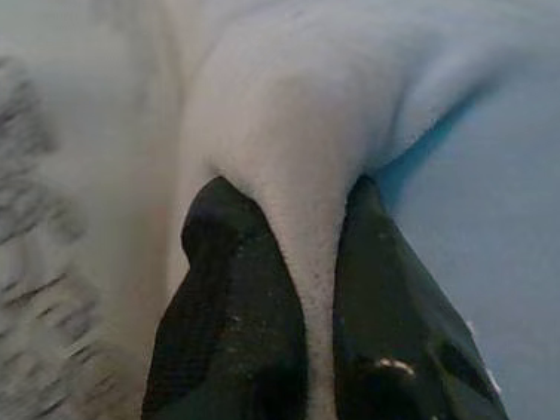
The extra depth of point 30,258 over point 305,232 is 4.4 inches.
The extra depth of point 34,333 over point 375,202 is 3.6 inches.
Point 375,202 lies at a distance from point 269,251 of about 0.6 inches.
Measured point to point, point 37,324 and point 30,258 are 0.9 inches apart.
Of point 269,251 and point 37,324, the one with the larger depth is point 37,324.
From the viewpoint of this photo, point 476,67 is 4.7 inches away.
